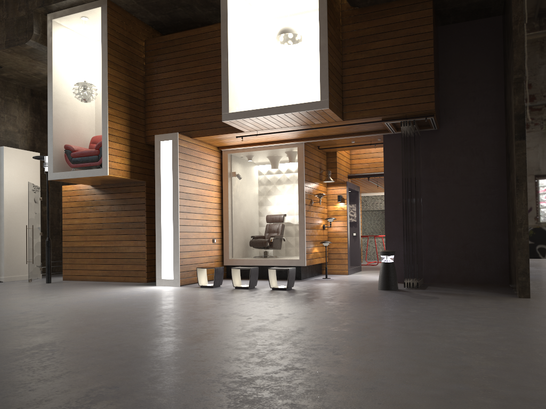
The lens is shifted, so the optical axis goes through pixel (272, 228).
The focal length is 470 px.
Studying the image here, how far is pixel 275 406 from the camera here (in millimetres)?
2630

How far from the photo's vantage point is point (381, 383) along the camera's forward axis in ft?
9.88

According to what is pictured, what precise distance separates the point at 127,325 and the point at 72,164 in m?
5.87

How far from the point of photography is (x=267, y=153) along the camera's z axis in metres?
11.1

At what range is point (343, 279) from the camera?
1034 cm

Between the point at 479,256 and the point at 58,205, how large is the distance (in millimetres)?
11098

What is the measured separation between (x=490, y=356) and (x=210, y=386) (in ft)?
7.11

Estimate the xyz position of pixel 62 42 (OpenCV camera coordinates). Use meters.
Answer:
(-4.53, -3.98, 10.14)

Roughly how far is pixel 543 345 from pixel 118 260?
880 cm

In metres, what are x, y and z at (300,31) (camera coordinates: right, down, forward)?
(0.50, -3.62, 8.68)

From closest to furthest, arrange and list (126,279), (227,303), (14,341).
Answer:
(14,341) → (227,303) → (126,279)

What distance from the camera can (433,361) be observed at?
350 centimetres

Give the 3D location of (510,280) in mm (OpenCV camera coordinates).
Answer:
(4313, 963, 8594)

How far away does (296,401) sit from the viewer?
2.70 metres

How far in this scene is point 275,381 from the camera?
10.1ft

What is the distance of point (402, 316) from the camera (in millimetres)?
5496

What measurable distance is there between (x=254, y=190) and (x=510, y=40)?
6782mm

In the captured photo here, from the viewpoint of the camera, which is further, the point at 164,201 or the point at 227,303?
the point at 164,201

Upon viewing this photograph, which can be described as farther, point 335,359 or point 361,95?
point 361,95

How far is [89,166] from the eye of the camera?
9.70 metres

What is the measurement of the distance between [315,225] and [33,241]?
6685mm

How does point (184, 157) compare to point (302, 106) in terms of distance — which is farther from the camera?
point (184, 157)

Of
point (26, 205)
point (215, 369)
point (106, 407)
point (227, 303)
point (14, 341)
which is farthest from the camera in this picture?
point (26, 205)
